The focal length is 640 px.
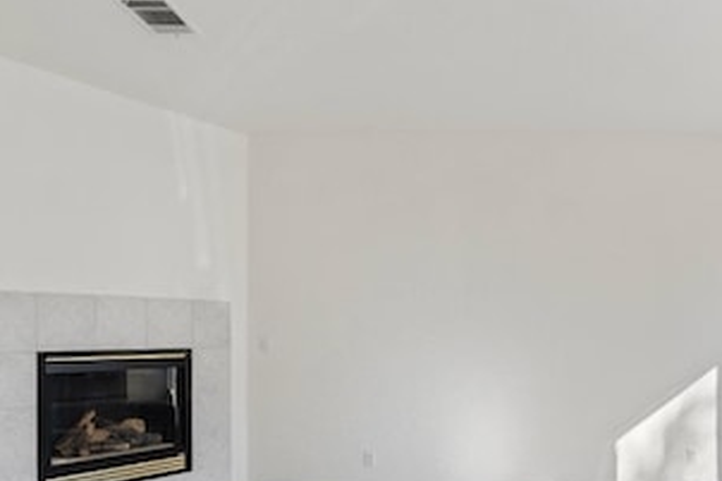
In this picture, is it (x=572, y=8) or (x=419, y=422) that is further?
(x=419, y=422)

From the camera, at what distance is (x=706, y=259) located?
4460 mm

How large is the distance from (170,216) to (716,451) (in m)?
4.30

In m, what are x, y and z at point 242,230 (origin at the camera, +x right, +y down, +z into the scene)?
(-0.84, -0.04, 5.18)

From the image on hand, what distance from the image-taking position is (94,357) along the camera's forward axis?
427cm

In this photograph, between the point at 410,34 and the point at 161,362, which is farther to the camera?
the point at 161,362

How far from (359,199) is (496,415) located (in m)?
1.95

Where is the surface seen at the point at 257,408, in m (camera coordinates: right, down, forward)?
(-0.75, 1.29, 4.96)

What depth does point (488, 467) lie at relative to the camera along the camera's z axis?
452 centimetres

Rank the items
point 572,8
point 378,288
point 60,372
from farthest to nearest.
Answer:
point 378,288, point 60,372, point 572,8

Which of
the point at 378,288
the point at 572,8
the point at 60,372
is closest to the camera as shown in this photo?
the point at 572,8

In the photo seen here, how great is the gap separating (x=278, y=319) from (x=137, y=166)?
4.56 feet

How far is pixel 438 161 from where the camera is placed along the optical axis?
16.4 feet

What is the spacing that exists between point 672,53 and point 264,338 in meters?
3.43

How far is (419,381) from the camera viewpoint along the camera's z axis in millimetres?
4747

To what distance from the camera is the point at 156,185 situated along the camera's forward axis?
477 centimetres

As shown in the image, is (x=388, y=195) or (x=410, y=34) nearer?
(x=410, y=34)

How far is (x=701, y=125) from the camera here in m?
4.40

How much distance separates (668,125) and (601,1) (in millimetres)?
1961

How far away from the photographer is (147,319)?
4559mm

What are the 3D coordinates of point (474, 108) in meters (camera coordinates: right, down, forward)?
(0.81, -0.88, 4.43)

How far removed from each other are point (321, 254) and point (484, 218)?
50.2 inches

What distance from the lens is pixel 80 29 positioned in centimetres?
372
